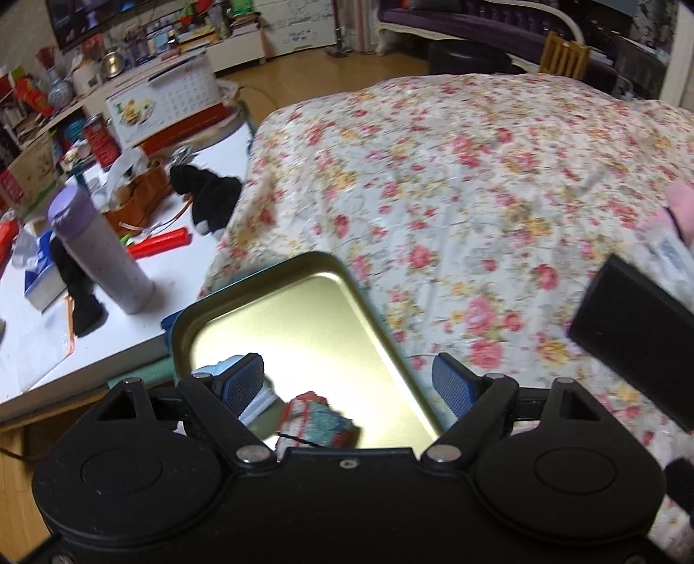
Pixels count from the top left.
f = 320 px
i need the depth for the spot at pixel (503,273) -> 25 cm
Okay, the spot at pixel (222,134) versus the spot at pixel (345,100): which one's closer to the camera? -> the spot at pixel (345,100)
Check if the spot at pixel (189,260) is closer to camera than the spot at pixel (305,299). True or false? -> false
